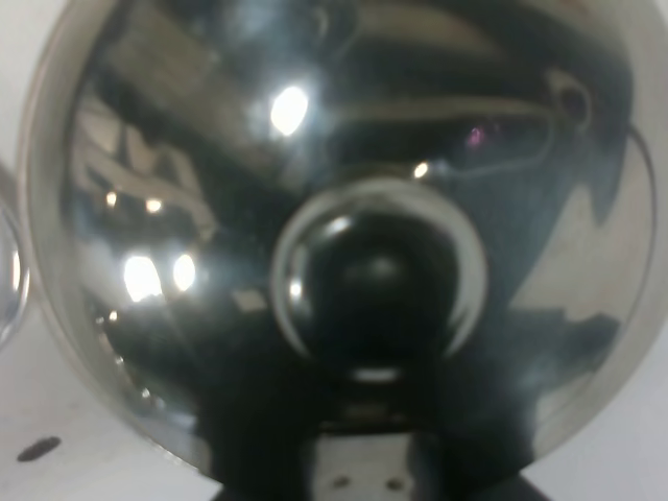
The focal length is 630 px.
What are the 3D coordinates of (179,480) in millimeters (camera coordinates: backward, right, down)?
(-274, -67, 98)

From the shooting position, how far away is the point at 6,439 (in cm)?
20.8

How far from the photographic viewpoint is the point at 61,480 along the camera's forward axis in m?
0.235

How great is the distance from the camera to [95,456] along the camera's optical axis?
0.236 metres

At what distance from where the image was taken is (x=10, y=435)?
20.7cm

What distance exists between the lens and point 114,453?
240mm

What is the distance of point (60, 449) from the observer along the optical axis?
223 millimetres

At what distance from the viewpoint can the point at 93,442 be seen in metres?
0.230

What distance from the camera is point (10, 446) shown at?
8.28 inches

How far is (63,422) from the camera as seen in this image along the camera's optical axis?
215mm
